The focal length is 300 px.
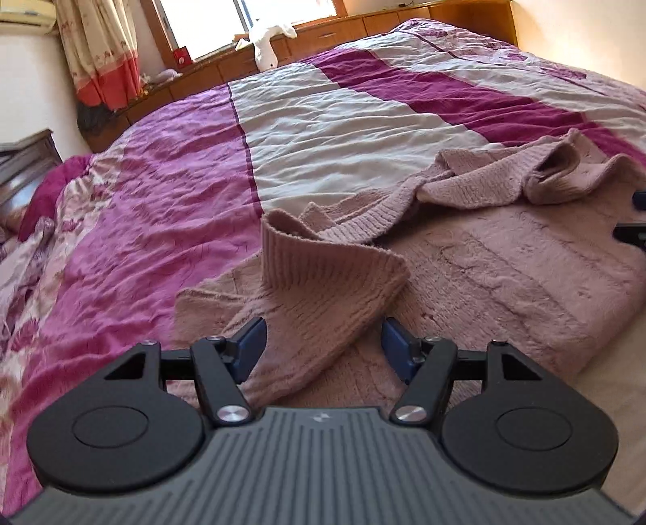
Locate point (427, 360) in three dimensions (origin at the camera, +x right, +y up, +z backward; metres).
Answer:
(0.032, -0.033, -0.085)

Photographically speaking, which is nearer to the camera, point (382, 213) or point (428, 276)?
point (428, 276)

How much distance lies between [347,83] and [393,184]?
1.850 feet

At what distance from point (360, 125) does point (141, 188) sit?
51.7 centimetres

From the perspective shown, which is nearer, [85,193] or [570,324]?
[570,324]

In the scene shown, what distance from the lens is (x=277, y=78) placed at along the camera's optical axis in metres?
0.885

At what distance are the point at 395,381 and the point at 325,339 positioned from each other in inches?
1.62

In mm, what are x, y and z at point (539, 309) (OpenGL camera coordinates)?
(107, -27, -120)

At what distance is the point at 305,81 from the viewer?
792 millimetres

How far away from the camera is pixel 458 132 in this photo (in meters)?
0.340

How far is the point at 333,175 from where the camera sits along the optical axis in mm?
350

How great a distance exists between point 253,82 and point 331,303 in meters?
1.025

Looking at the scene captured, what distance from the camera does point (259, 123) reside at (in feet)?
2.111

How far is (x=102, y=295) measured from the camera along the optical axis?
0.317 metres

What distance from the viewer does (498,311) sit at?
0.132m

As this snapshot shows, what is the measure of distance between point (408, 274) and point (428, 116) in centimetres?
33.5

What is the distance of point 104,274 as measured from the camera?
1.227 feet

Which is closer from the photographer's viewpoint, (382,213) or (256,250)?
(382,213)

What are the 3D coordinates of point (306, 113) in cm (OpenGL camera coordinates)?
(-3.5, 29.4, -58.4)

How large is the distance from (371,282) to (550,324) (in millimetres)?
98

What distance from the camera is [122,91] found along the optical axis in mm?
1631

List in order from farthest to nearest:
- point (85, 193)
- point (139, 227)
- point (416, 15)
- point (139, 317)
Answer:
point (416, 15), point (85, 193), point (139, 227), point (139, 317)

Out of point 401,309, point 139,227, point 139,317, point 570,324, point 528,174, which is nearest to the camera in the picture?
point 570,324
